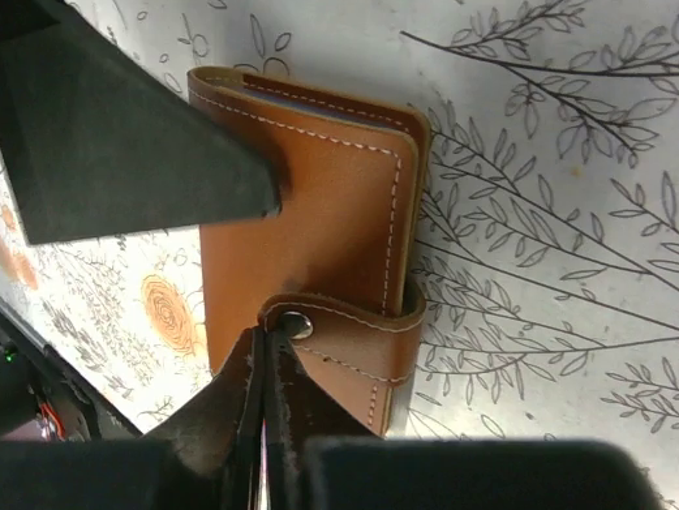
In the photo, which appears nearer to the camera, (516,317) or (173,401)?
(516,317)

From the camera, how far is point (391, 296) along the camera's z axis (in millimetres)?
133

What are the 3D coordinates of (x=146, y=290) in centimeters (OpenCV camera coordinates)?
(-8.9, 1.6, 25.1)

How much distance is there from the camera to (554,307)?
12.8 cm

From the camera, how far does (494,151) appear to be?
0.12 metres

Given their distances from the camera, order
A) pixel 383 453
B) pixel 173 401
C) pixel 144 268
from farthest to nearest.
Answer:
pixel 173 401 → pixel 144 268 → pixel 383 453

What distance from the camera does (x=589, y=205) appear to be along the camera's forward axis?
0.377ft

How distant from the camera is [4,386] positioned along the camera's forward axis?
0.40 meters

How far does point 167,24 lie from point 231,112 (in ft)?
0.19

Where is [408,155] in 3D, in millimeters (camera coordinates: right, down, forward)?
(13, -20, 116)

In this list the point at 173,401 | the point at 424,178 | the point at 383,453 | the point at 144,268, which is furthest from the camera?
the point at 173,401

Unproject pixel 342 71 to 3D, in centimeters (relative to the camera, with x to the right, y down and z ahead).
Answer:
(0.0, -4.4, 13.8)

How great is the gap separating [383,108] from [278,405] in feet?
0.24

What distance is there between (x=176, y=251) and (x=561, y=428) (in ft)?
0.49

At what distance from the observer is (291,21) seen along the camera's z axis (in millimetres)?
142

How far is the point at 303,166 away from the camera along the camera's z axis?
0.13 metres

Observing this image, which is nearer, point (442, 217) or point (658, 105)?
point (658, 105)

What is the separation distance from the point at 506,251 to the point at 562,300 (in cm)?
1.5

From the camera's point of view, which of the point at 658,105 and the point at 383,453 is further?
the point at 658,105

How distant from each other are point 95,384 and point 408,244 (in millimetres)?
298

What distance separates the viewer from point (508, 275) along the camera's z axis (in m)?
0.13

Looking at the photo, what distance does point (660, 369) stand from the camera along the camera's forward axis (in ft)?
0.39

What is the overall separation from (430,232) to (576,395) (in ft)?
0.16
